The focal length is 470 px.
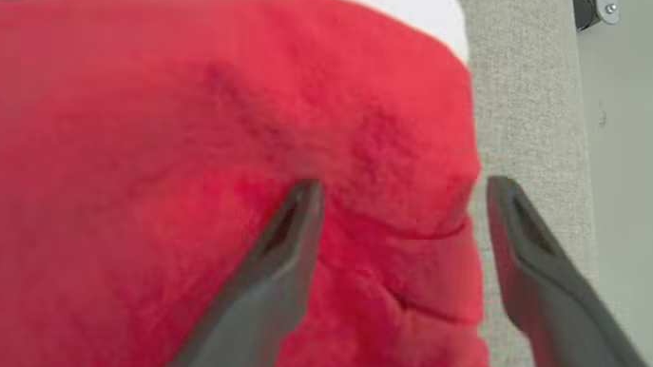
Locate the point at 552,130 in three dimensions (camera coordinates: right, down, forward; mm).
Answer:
(103, -24, 202)

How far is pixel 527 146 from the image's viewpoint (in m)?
0.192

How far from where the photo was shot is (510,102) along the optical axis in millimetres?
193

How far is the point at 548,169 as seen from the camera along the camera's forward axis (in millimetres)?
194

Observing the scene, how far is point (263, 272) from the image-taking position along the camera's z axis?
0.276ft

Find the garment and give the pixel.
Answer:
(62, 193)

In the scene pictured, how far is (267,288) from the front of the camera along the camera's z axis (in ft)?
0.268

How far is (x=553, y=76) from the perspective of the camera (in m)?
0.211

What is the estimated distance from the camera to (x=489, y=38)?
19.4 centimetres

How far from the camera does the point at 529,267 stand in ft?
0.265
